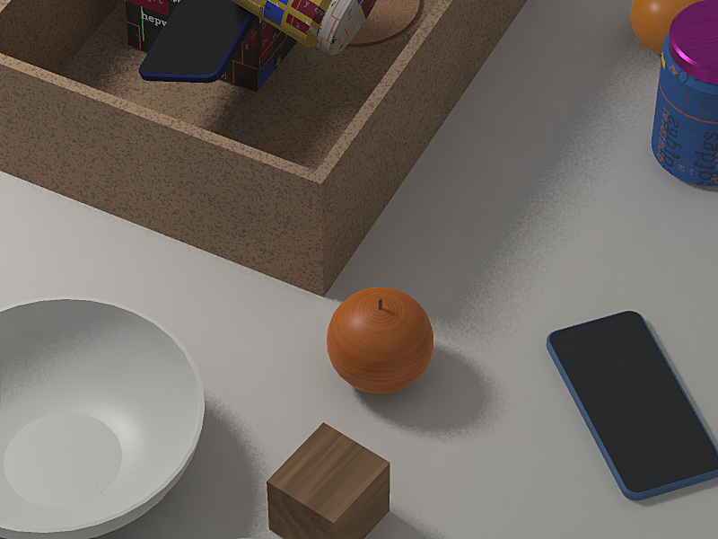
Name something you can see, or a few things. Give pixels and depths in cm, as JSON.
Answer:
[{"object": "block", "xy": [328, 490], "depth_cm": 161.3}]

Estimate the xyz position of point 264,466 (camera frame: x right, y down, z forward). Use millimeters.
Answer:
(-65, 135, 1693)

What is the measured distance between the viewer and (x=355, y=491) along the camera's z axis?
5.290 ft

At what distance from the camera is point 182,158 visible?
1757mm

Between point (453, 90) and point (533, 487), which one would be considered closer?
point (533, 487)

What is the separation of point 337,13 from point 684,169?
0.948 feet

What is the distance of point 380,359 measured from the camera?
168.7 centimetres

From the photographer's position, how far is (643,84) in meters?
1.936

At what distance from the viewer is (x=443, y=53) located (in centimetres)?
184.9

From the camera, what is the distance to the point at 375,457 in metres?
1.630

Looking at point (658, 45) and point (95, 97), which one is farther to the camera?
point (658, 45)

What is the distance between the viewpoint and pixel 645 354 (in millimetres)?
1747

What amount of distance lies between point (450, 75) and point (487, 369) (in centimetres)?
25.7

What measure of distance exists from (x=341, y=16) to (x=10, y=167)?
284mm

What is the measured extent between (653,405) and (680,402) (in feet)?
0.063

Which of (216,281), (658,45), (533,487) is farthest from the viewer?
(658,45)

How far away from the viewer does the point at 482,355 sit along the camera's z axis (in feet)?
5.766

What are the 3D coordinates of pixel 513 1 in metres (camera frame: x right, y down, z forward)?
(0.123, -0.213, 1.967)
